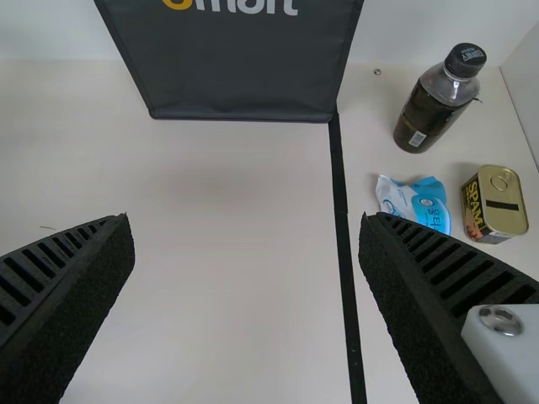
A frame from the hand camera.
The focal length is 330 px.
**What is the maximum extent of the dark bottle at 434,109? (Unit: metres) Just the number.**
0.167

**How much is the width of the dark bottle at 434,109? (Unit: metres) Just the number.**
0.072

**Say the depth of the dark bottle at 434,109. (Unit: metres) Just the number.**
0.422

